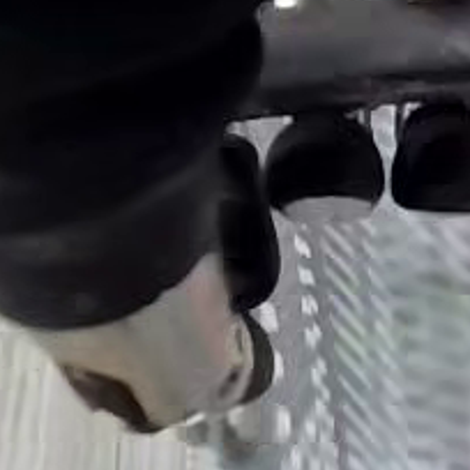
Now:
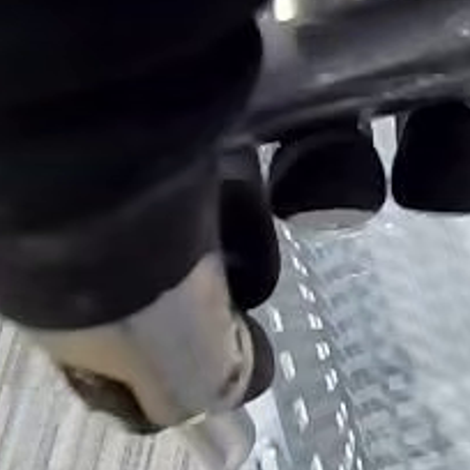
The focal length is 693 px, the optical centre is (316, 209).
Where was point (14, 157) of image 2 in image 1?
on the gripper
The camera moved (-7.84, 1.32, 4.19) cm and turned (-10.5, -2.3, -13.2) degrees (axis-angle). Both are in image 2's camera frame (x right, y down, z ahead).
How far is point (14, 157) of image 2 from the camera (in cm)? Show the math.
In image 1: it moves with the camera, so can't triangulate
Depth by eye ~ 5.6 cm
